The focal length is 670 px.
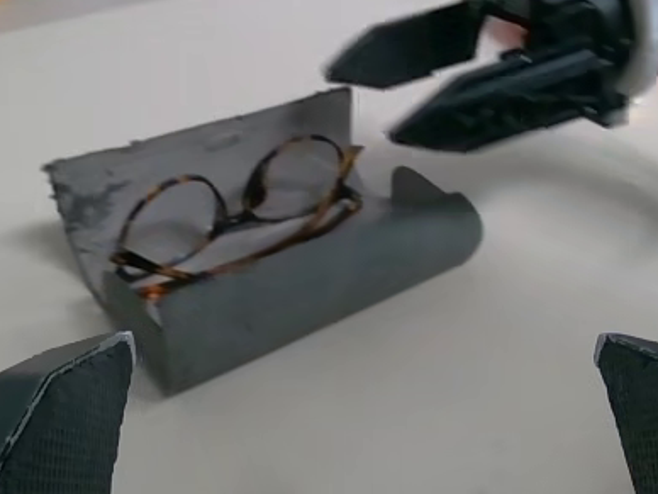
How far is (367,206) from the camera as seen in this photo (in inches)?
12.96

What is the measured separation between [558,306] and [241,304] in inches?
5.24

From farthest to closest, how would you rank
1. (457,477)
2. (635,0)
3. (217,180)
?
1. (217,180)
2. (635,0)
3. (457,477)

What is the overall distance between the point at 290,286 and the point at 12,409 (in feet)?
0.60

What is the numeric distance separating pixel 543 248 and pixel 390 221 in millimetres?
82

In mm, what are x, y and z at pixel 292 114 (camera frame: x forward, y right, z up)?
(326, -17, 63)

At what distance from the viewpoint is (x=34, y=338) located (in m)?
0.24

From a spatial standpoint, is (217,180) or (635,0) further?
(217,180)

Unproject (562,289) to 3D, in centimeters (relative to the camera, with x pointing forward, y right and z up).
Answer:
(29.0, 10.0, -1.9)

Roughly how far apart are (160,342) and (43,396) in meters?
0.16

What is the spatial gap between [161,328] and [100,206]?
8.7 centimetres

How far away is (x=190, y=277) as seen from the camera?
273 mm

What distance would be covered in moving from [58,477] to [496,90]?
20.9 cm

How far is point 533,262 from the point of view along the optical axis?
11.96 inches

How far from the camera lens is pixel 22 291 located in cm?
26.3

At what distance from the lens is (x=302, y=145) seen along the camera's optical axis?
0.33 meters

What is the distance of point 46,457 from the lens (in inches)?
2.73

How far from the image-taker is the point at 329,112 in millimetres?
336

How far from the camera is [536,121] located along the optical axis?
0.26 metres

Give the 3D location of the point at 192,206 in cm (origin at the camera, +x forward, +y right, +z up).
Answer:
(30.4, -6.2, 1.8)

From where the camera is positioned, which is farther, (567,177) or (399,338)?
(567,177)

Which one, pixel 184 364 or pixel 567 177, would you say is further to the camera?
pixel 567 177

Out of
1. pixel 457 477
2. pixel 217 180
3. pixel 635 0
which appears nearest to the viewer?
pixel 457 477
